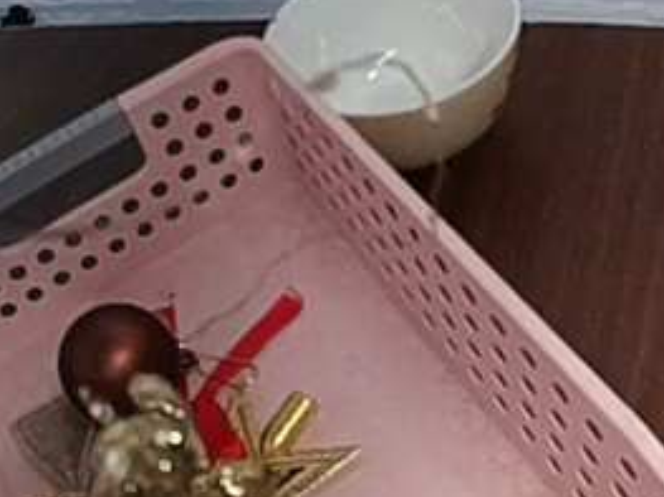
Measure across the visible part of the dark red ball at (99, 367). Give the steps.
Physical span ≈ 4.7 cm
Endpoints: (61, 387), (169, 331)
Span in the image = sqrt((169 - 61)^2 + (387 - 331)^2) = 122 px
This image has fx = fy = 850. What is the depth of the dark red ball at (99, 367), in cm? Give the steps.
Distance from the camera = focal length * physical span / span in the image = 850 * 4.7 / 122 = 32.7 cm
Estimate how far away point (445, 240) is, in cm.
25.6
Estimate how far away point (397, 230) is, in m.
0.29
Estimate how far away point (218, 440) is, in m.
0.31
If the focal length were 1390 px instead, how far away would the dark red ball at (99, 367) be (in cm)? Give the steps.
Distance from the camera = focal length * physical span / span in the image = 1390 * 4.7 / 122 = 53.5 cm
